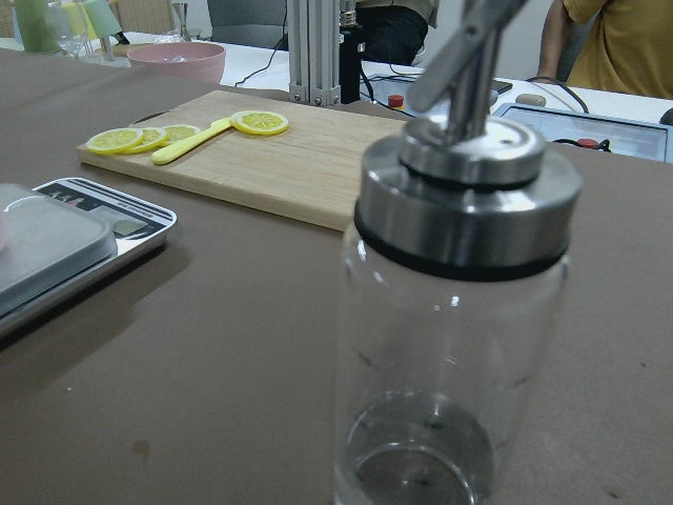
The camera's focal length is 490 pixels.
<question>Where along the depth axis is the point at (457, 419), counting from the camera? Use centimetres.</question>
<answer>12.5 centimetres.</answer>
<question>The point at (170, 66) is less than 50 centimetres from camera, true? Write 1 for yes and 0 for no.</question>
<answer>0</answer>
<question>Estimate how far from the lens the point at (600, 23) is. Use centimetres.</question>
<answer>143.9 centimetres.</answer>
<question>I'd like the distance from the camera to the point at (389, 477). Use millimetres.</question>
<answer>140 millimetres.</answer>
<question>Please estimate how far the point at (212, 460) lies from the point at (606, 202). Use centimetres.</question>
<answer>40.5 centimetres.</answer>
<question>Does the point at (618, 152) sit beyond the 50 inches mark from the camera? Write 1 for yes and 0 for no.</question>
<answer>0</answer>
